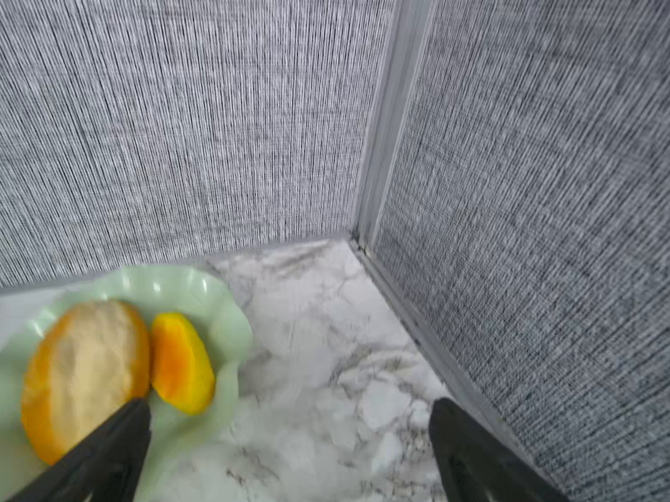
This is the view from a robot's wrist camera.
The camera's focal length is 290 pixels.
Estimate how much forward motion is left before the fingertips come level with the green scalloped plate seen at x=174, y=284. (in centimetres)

22.4 cm.

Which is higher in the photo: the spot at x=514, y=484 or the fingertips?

The fingertips.

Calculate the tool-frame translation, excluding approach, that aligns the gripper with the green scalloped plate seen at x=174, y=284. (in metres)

0.139 m to the left / 0.093 m down.

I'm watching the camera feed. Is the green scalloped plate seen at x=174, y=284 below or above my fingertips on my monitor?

Above.

